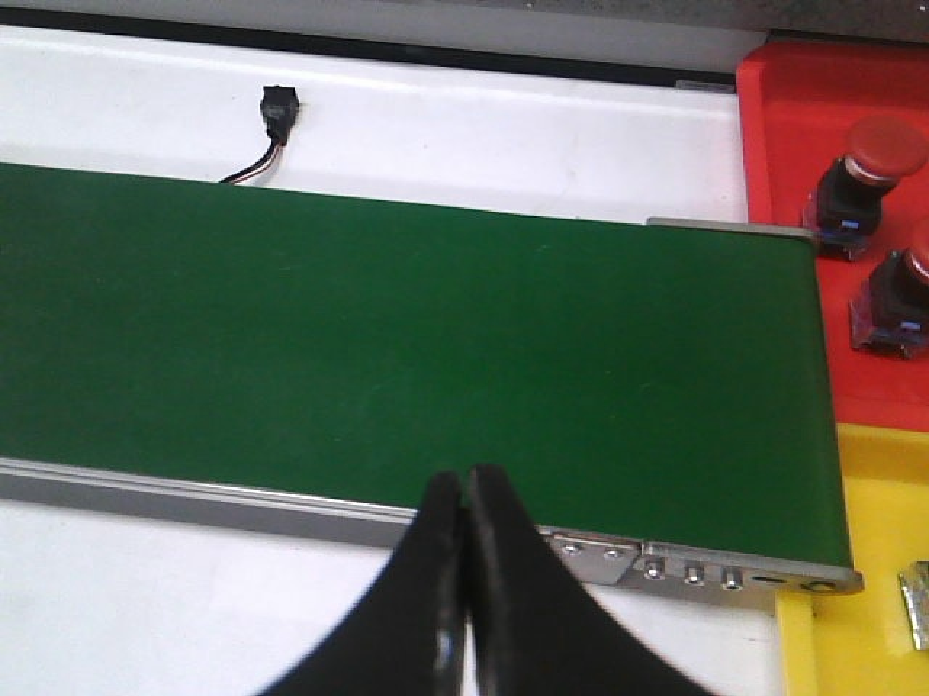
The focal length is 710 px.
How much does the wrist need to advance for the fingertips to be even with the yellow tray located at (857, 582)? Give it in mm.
approx. 109mm

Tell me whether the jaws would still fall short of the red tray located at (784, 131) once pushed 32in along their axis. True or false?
false

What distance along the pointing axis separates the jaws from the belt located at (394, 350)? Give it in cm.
approx. 18.5cm

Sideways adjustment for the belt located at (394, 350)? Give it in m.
left: 0.030m

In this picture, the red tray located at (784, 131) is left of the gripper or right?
right

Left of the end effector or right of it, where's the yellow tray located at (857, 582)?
right

